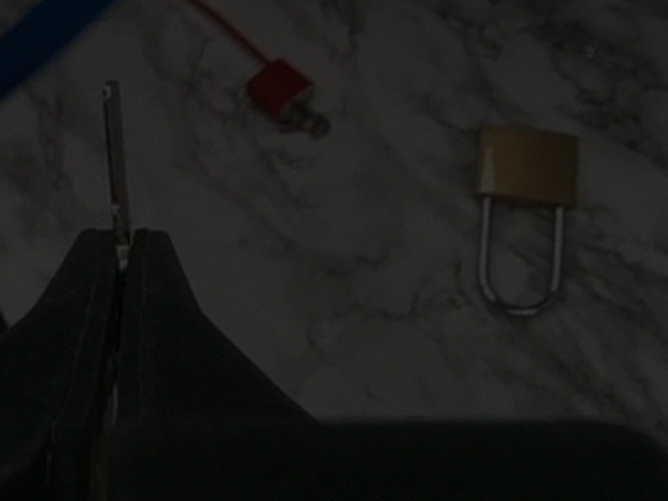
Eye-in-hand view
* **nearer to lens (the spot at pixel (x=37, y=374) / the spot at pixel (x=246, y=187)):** The spot at pixel (x=37, y=374).
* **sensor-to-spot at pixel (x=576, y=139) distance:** 598 millimetres.
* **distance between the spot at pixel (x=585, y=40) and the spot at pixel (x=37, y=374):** 596 millimetres.
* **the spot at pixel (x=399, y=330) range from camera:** 577 millimetres.
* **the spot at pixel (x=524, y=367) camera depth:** 567 millimetres.
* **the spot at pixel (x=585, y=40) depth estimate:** 635 millimetres.
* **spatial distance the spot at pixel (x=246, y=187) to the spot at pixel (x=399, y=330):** 128 millimetres.
